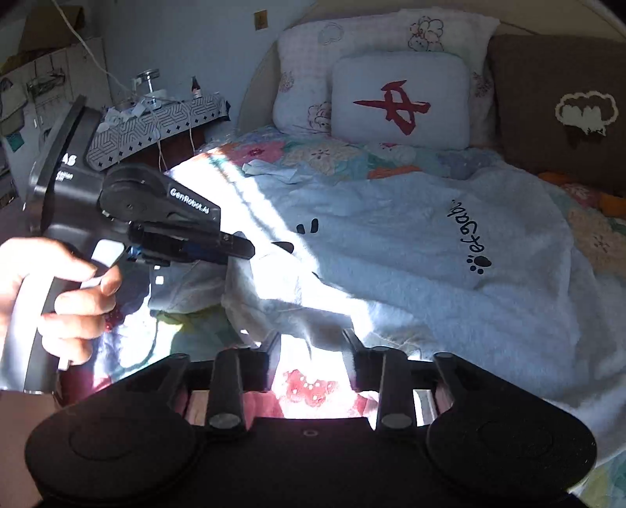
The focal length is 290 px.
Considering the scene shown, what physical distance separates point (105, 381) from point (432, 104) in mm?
728

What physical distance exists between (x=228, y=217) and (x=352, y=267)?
236mm

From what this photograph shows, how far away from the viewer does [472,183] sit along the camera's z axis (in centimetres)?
39.2

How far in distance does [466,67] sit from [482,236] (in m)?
0.452

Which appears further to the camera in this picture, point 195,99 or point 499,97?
point 195,99

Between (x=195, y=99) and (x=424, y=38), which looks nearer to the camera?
(x=424, y=38)

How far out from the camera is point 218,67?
1103mm

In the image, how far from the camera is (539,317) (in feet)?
0.700

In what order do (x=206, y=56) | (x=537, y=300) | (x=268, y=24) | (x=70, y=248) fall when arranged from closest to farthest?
(x=70, y=248), (x=537, y=300), (x=268, y=24), (x=206, y=56)

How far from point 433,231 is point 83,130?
0.379 metres

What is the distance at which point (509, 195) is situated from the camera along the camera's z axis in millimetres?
331

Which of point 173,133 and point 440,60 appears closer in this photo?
point 440,60

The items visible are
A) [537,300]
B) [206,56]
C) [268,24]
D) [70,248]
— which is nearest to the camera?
[70,248]

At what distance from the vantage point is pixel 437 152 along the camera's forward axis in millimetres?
538

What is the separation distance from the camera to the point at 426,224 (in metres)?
0.367

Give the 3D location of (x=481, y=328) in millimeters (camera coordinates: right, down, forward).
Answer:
(150, 50, 220)

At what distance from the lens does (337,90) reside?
635 millimetres

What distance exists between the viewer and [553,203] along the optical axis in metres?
0.265

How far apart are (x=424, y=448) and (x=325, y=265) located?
27.7cm

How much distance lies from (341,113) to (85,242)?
0.656 m

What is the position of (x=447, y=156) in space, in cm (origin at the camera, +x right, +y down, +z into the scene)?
(28.2, -23.5, 51.8)

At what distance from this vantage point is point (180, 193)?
168mm

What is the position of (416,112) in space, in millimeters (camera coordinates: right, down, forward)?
(237, -350, 545)
